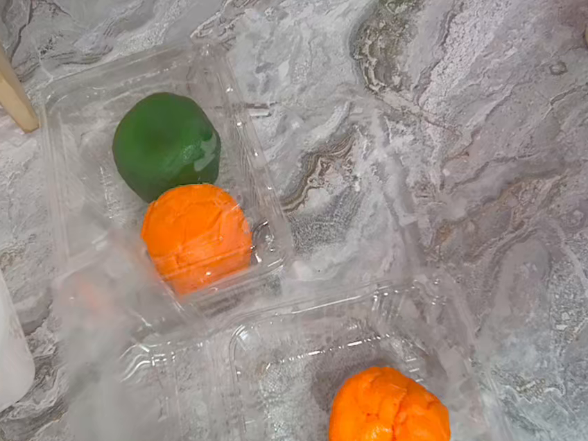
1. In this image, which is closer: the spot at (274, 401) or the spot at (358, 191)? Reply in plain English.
I'd say the spot at (274, 401).
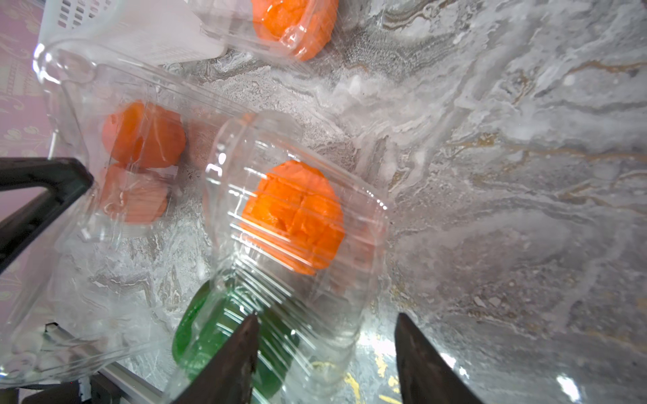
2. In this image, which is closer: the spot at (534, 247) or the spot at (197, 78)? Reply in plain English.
I'd say the spot at (534, 247).
